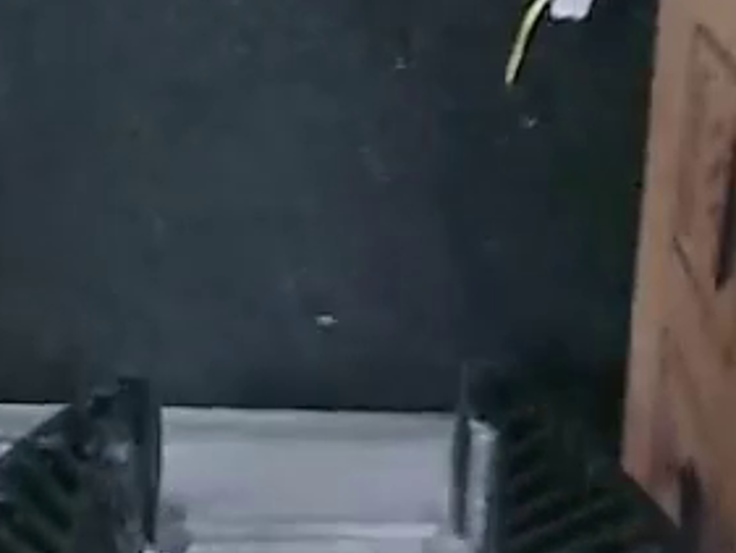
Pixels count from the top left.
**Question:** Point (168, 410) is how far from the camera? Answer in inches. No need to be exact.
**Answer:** 6 inches

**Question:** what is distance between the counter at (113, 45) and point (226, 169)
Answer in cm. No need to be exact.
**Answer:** 2 centimeters

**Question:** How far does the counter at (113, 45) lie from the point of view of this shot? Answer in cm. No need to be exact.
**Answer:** 13 centimeters

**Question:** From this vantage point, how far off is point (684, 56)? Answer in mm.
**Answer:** 125 millimeters

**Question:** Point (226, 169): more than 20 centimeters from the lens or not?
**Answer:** nope

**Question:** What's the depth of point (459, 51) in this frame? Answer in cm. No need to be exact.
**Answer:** 13 centimeters

